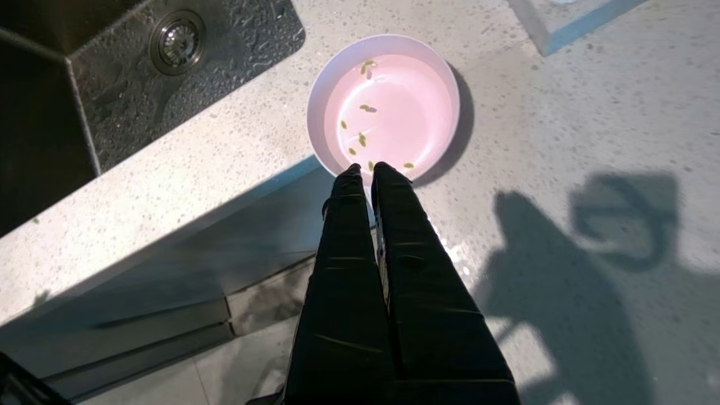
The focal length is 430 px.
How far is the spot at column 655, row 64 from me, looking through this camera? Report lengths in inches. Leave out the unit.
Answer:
11.3
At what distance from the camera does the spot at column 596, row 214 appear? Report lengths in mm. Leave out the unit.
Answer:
293
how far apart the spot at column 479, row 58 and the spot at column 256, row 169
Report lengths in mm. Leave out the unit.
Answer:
206
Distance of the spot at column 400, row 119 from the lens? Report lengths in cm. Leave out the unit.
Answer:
33.9
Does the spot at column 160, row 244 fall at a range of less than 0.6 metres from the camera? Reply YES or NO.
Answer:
YES
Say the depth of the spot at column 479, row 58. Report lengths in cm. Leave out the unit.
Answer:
32.2
